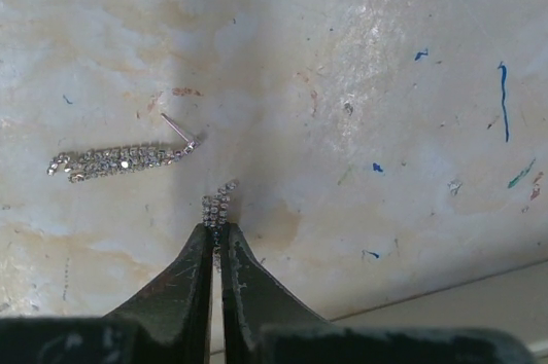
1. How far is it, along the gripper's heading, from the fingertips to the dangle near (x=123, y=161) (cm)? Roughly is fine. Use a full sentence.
The remaining forward travel before the fingers are even with the dangle near (x=123, y=161) is 1 cm.
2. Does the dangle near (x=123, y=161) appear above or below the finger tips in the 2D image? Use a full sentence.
In the 2D image, the dangle near (x=123, y=161) is above the finger tips.
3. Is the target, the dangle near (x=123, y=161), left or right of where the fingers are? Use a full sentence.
Relative to my fingers, the dangle near (x=123, y=161) is on my left.
